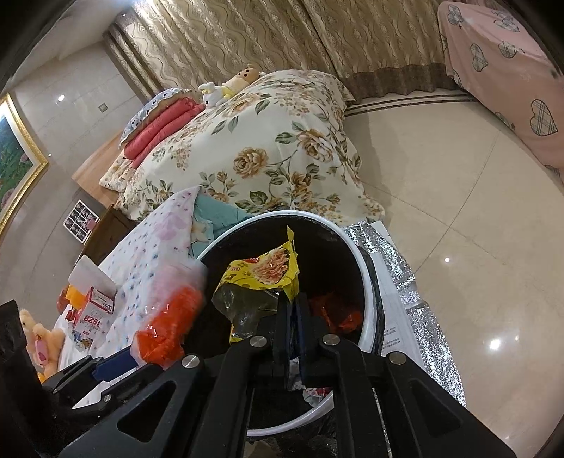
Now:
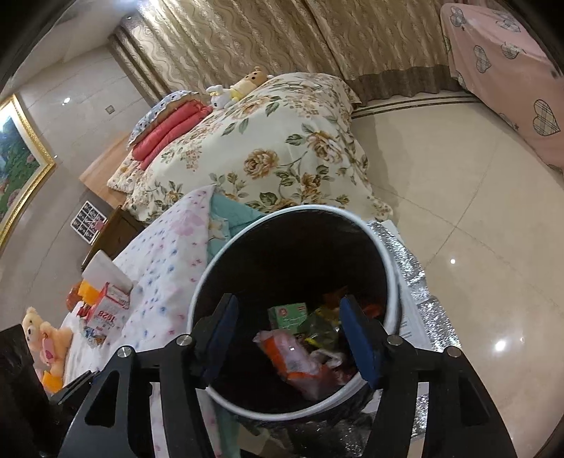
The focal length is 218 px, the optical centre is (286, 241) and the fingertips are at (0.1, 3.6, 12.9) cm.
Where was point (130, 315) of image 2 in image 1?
[114, 320]
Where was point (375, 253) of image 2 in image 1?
[353, 260]
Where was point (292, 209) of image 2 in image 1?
[271, 214]
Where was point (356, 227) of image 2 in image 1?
[334, 235]
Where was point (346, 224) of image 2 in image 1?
[325, 232]
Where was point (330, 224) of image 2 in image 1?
[310, 230]
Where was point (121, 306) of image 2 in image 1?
[105, 311]
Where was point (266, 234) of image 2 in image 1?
[247, 238]
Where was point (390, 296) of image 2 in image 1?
[367, 303]
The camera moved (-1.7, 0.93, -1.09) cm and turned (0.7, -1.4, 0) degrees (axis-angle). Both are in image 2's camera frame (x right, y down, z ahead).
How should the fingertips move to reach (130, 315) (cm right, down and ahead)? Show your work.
In image 1: (114, 320)
Lens distortion: too large to triangulate
Depth: about 22.8 cm
Right of the camera: about -21.3 cm
Down from the camera: about 10.1 cm
Offset = (right, down, depth) - fingertips = (-21.3, 10.1, 22.8) - (0.1, 3.6, 12.9) = (-21.4, 6.5, 9.9) cm
If I closed now, would that point be between the fingertips? no
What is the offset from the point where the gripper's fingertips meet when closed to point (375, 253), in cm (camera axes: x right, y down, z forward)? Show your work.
In image 1: (353, 260)
Lens distortion: too large to triangulate
Depth: about 16.3 cm
Right of the camera: about 7.0 cm
Down from the camera: about 0.9 cm
Offset = (right, down, depth) - fingertips = (7.0, 0.9, 16.3) - (0.1, 3.6, 12.9) = (6.9, -2.7, 3.4) cm
If I closed now, would that point be between the fingertips? no
